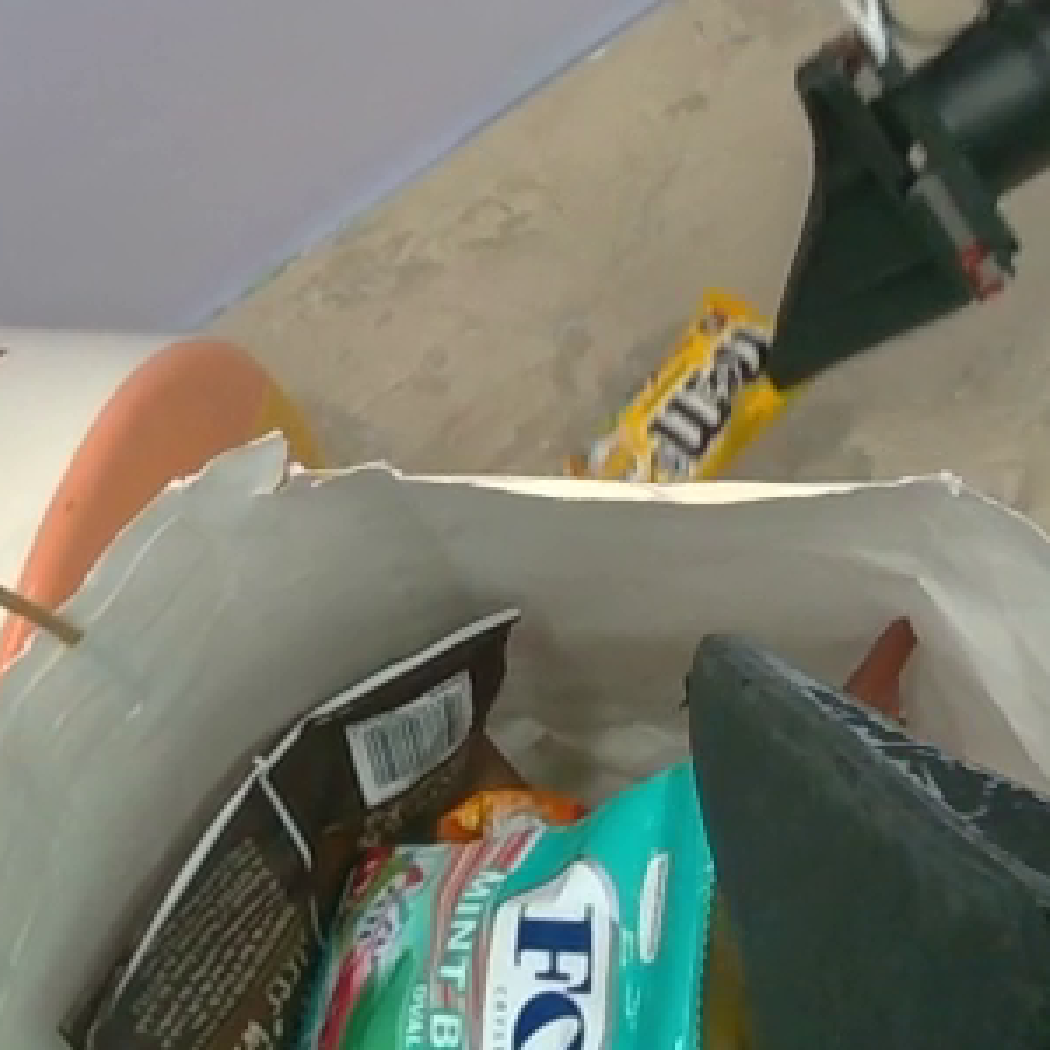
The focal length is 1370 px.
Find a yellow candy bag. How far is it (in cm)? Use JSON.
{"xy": [708, 400], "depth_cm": 52.5}
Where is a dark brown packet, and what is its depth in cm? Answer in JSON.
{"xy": [187, 1023], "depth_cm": 34.5}
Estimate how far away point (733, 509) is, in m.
0.32
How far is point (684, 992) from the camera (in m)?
0.27
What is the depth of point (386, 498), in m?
0.35
